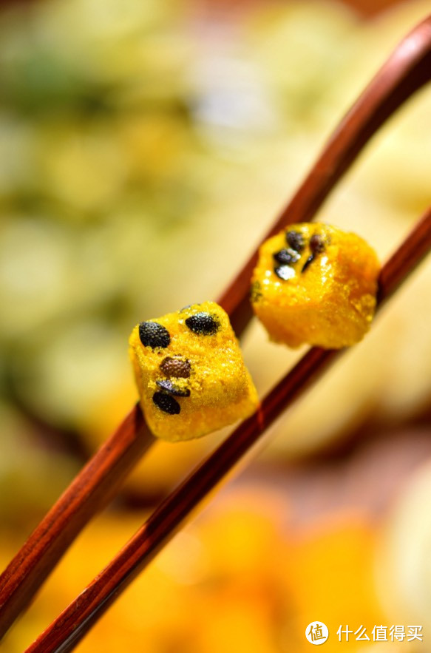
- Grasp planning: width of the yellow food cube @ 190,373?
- 1.7 cm.
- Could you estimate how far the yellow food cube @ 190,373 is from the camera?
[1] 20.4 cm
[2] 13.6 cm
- [2] 13.6 cm
